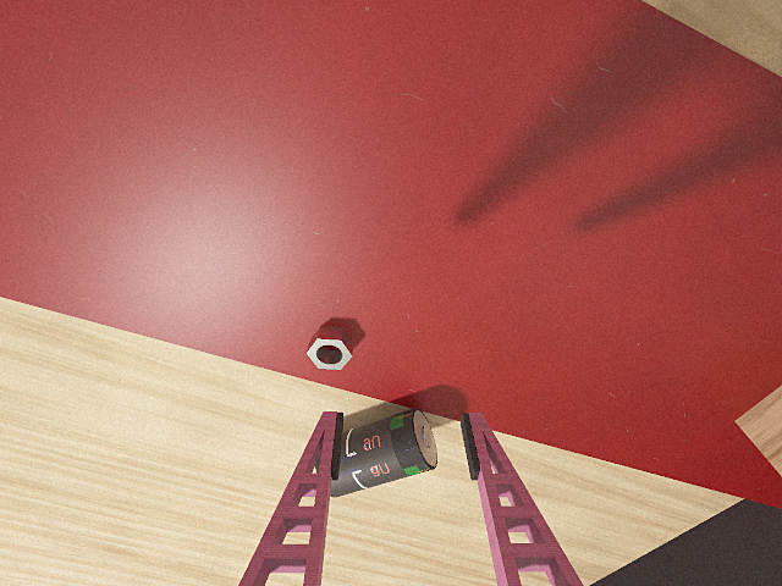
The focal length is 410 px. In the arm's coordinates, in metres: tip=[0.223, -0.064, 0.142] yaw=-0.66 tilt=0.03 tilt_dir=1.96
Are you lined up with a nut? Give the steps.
Nut: pixel (330, 355)
Going straight down, the gripper lands at: (400, 300)
Offset right in the image ≈ -0.033 m
Offset up in the image ≈ -0.032 m
Image right, in the arm's axes = (cos(yaw), sin(yaw)) = (cos(-0.66), sin(-0.66)) = (0.790, -0.613)
Image up, in the arm's axes = (-sin(yaw), cos(yaw)) = (0.613, 0.790)
Move = offset right × image right + offset up × image up = -0.033 × (0.790, -0.613) + (-0.032) × (0.613, 0.790) = (-0.046, -0.005) m
Target = tip + move = (0.223, -0.064) + (-0.046, -0.005) = (0.177, -0.069) m
Distance to move = √((-0.046)² + (-0.005)²) = 0.046 m
Lined up (within 0.02 m)? 0.046 ≥ 0.02, so no
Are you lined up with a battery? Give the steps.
Battery: pixel (384, 452)
Going straight down, the gripper lands at: (400, 300)
Offset right in the image ≈ -0.005 m
Offset up in the image ≈ -0.077 m
Image right, in the arm's axes = (cos(yaw), sin(yaw)) = (cos(-0.66), sin(-0.66)) = (0.790, -0.613)
Image up, in the arm's axes = (-sin(yaw), cos(yaw)) = (0.613, 0.790)
Move = offset right × image right + offset up × image up = -0.005 × (0.790, -0.613) + (-0.077) × (0.613, 0.790) = (-0.051, -0.058) m
Target = tip + move = (0.223, -0.064) + (-0.051, -0.058) = (0.172, -0.122) m
Distance to move = √((-0.051)² + (-0.058)²) = 0.077 m
Lined up (within 0.02 m)? 0.077 ≥ 0.02, so no
